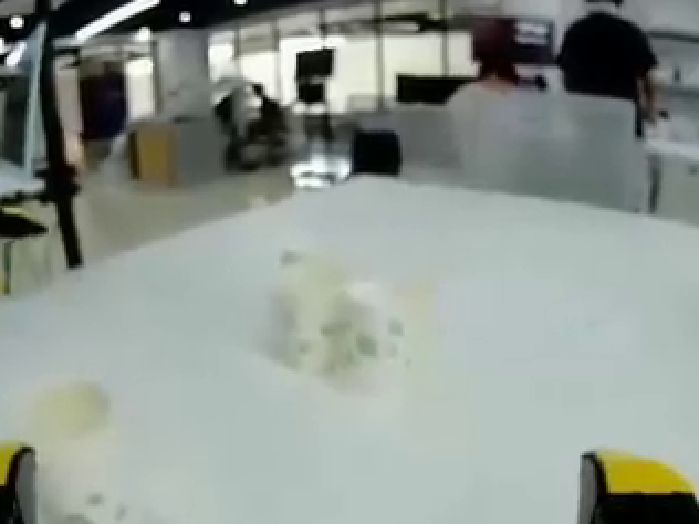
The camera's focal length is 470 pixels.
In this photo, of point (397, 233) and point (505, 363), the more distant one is point (397, 233).
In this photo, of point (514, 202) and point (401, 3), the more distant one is point (401, 3).
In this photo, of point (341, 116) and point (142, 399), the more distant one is point (341, 116).
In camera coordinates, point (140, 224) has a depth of 3.847 m.
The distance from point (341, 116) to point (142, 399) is 5.755 m.
